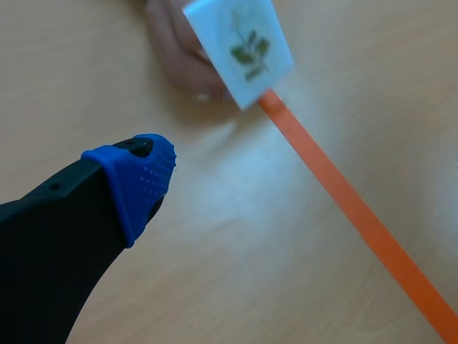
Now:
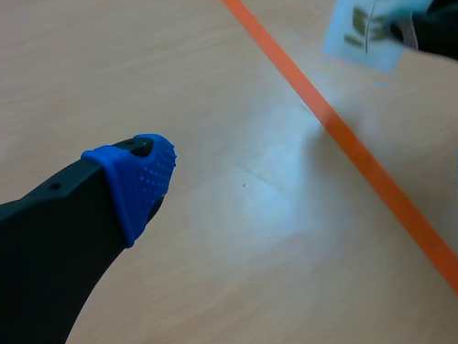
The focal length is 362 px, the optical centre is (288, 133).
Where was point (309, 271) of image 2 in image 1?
[243, 258]
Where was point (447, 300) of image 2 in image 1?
[382, 280]
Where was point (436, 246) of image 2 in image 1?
[373, 227]
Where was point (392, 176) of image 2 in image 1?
[331, 159]
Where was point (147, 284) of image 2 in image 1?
hidden
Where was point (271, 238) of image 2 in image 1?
[204, 225]
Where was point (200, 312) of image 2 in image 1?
[125, 306]
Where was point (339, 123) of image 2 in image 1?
[279, 106]
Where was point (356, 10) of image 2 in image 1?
moved
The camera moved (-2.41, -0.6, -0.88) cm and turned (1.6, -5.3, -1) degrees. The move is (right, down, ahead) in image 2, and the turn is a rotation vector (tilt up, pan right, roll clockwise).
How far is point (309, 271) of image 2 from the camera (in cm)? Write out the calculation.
In image 1: (243, 258)
Lens distortion: small
Without the rotation = (243, 258) rotated by (-1.6, 5.3, 1) degrees = (274, 268)
Shift in x = 274 − 309 = -35 px
Pixels from centre = 274 − 288 = -14 px
Depth = (focal length × move right − pixels from centre × move ahead) / shift = (362 × (-2.41) − (-14) × (-0.88)) / (-35) = (-872.42 − 12.32) / (-35) = -884.74 / (-35) = 25.3 cm
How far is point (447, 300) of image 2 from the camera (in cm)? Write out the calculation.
In image 1: (382, 280)
Lens distortion: small
Without the rotation = (382, 280) rotated by (-1.6, 5.3, 1) degrees = (417, 298)
Shift in x = 417 − 447 = -30 px
Pixels from centre = 417 − 288 = 129 px
Depth = (focal length × move right − pixels from centre × move ahead) / shift = (362 × (-2.41) − 129 × (-0.88)) / (-30) = (-872.42 − (-113.52)) / (-30) = -758.9 / (-30) = 25.3 cm
